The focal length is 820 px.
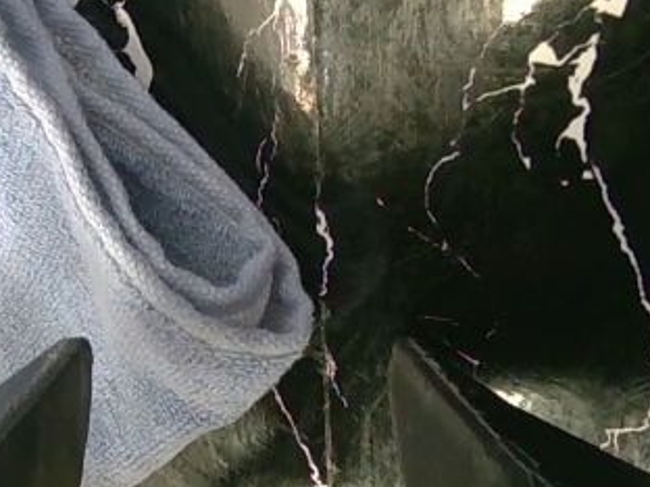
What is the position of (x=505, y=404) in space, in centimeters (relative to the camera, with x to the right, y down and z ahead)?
(2.4, 2.1, 11.0)

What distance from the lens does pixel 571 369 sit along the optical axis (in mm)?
134

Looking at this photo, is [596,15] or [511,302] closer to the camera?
[596,15]

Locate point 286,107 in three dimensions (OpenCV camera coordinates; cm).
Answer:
(-0.7, -2.4, 14.3)

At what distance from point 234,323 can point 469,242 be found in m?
0.04

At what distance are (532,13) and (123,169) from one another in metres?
0.08

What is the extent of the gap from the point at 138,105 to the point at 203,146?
0.049 ft

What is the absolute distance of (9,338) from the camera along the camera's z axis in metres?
0.20

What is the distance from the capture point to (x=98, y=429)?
19.0 centimetres

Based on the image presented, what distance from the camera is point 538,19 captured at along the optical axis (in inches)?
4.42

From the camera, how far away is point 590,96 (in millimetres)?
113

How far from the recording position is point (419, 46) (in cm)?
12.3

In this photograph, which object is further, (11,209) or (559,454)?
(11,209)

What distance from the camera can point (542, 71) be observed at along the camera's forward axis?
0.12 metres

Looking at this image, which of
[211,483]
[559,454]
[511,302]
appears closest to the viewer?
[559,454]

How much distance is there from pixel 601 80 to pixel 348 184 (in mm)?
46

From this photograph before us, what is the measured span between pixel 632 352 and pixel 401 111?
0.05 m

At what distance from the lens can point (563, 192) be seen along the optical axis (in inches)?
4.78

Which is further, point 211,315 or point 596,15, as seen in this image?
point 211,315

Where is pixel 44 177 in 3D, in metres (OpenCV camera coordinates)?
(-0.054, -0.013, 0.154)

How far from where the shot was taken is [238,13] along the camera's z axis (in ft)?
0.46

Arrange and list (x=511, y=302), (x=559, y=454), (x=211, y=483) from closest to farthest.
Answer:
(x=559, y=454) → (x=511, y=302) → (x=211, y=483)
